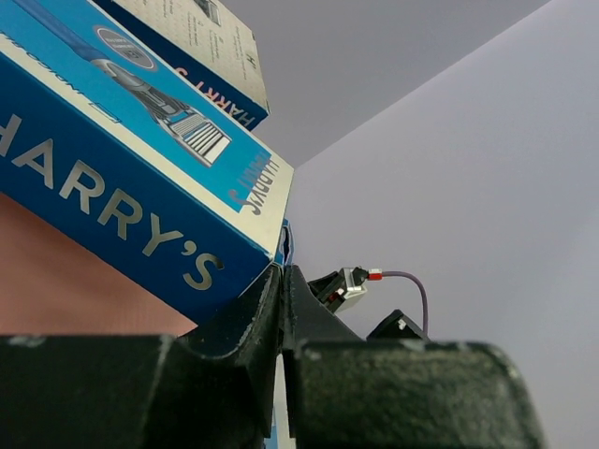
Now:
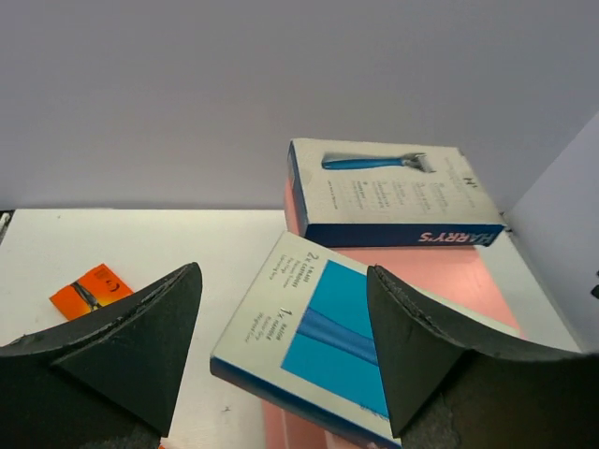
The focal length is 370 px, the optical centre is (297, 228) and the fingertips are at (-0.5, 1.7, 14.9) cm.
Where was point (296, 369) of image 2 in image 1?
out of view
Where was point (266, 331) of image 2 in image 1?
out of view
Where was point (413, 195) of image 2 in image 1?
[184, 21]
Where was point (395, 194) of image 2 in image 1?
[161, 3]
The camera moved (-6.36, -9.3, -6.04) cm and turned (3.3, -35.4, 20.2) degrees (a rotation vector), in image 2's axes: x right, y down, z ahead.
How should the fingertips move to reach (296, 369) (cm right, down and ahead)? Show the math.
Match in image 1: out of view, so can't triangulate
Estimated depth ≈ 21.9 cm
Right of the camera = (x - centre x) * depth / focal length = (296 - 297) * 21.9 / 370 = -0.1 cm
Down from the camera = (y - centre y) * depth / focal length = (369 - 228) * 21.9 / 370 = 8.3 cm
From the fingertips = (right, down, depth) - fingertips = (-0.1, 8.3, 21.9) - (-0.5, 1.7, 14.9) = (0.4, 6.6, 7.0) cm
Between the fingers? no
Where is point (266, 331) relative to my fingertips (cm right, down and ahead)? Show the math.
Match in image 1: out of view, so can't triangulate
Estimated depth ≈ 23.1 cm
Right of the camera = (x - centre x) * depth / focal length = (266 - 297) * 23.1 / 370 = -1.9 cm
Down from the camera = (y - centre y) * depth / focal length = (331 - 228) * 23.1 / 370 = 6.4 cm
From the fingertips = (right, down, depth) - fingertips = (-1.9, 6.4, 23.1) - (-0.5, 1.7, 14.9) = (-1.4, 4.7, 8.2) cm
Between the fingers? no
